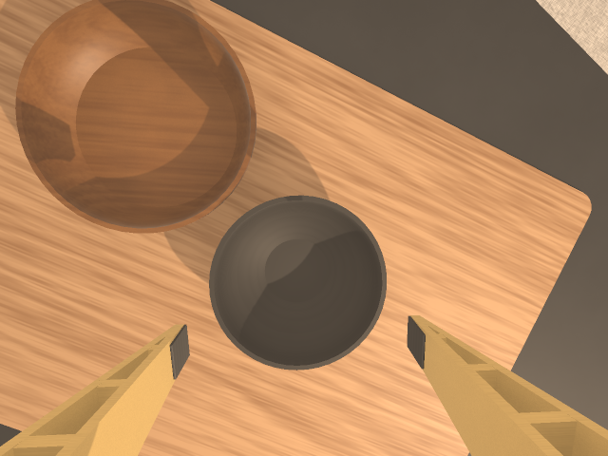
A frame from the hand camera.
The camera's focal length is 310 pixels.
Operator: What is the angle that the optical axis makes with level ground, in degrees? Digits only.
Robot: 84
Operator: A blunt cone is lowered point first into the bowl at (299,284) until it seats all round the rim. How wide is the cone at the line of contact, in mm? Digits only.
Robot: 106
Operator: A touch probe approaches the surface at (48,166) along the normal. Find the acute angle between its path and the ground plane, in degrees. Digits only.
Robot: 10
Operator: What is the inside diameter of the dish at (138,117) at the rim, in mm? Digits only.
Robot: 137
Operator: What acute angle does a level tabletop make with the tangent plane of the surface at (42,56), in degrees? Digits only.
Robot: 86
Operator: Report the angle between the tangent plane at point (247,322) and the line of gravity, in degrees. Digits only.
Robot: 34
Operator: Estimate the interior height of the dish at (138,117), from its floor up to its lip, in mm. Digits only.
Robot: 28
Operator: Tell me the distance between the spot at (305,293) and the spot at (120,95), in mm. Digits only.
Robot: 193
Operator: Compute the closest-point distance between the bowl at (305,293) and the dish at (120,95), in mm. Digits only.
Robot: 16
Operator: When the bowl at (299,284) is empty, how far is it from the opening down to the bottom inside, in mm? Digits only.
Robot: 39
